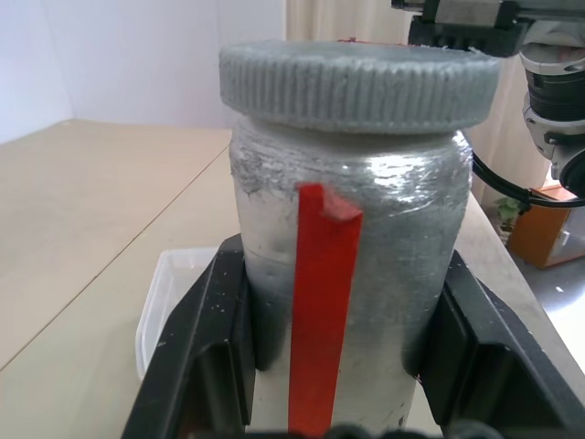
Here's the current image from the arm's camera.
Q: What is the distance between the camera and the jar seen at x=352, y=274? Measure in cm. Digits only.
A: 5.9
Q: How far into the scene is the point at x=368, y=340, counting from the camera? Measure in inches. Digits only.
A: 2.6
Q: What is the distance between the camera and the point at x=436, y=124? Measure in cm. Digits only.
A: 5.4
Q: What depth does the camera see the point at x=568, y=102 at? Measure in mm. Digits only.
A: 248
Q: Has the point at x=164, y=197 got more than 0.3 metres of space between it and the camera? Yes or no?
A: Yes
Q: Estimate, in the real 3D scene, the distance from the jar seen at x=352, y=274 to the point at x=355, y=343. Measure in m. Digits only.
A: 0.015
